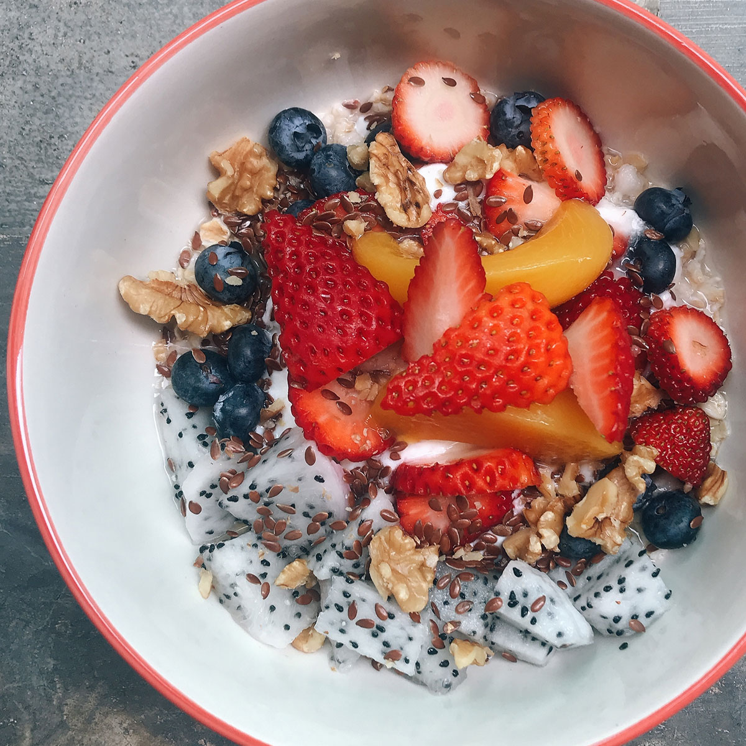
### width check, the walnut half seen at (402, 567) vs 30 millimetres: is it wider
no

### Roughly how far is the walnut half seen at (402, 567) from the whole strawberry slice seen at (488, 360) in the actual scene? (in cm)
about 5.8 centimetres

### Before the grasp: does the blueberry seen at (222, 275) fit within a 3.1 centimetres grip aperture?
yes

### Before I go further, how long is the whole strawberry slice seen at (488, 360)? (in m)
about 0.044 metres

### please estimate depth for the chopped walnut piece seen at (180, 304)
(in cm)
about 23.3 centimetres

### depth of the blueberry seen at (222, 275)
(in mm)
about 231 millimetres

